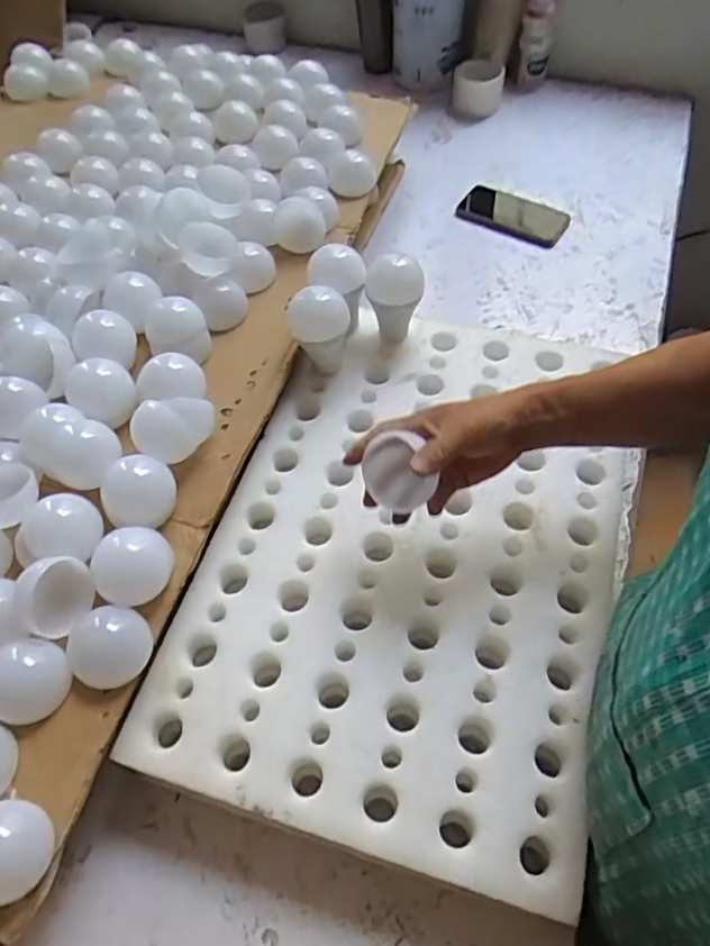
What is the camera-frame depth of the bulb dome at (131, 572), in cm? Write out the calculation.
Opposite edges: (89, 565), (174, 565)
Actual size across the view ≈ 7.4 cm
Size in pixels = 174 - 89 = 85 px
Focal length ≈ 640 px
Depth = focal length · actual size / size in pixels = 640 · 7.4 / 85 = 55.7 cm
